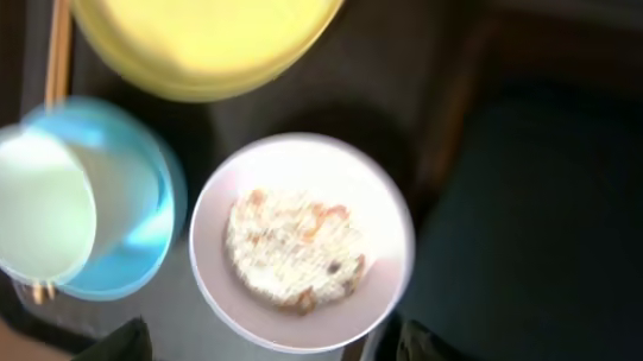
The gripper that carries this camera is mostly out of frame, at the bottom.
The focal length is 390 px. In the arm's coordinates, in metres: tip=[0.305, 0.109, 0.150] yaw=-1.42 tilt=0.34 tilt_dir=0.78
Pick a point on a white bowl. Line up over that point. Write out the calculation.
White bowl: at (292, 160)
Going straight down, the gripper lands at: (320, 230)
Error right in the picture ≈ -0.016 m
Error up in the picture ≈ 0.044 m
Picture right, in the arm's axes = (cos(yaw), sin(yaw)) = (cos(-1.42), sin(-1.42)) = (0.150, -0.989)
Picture up, in the arm's axes = (-sin(yaw), cos(yaw)) = (0.989, 0.150)
Move = error right * picture right + error up * picture up = -0.016 * (0.150, -0.989) + 0.044 * (0.989, 0.150) = (0.041, 0.022) m
New position = tip + move = (0.305, 0.109) + (0.041, 0.022) = (0.346, 0.131) m
Length of the move = sqrt(0.041^2 + 0.022^2) = 0.047 m
Lined up before the move (within 0.02 m)? 0.047 >= 0.02, so no
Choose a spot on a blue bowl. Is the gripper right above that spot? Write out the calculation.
Blue bowl: at (87, 120)
Going straight down, the gripper lands at: (320, 230)
Error right in the picture ≈ -0.132 m
Error up in the picture ≈ 0.067 m
Picture right, in the arm's axes = (cos(yaw), sin(yaw)) = (cos(-1.42), sin(-1.42)) = (0.150, -0.989)
Picture up, in the arm's axes = (-sin(yaw), cos(yaw)) = (0.989, 0.150)
Move = error right * picture right + error up * picture up = -0.132 * (0.150, -0.989) + 0.067 * (0.989, 0.150) = (0.046, 0.141) m
New position = tip + move = (0.305, 0.109) + (0.046, 0.141) = (0.351, 0.250) m
Length of the move = sqrt(0.046^2 + 0.141^2) = 0.148 m
Lined up (within 0.02 m)? 0.148 >= 0.02, so no
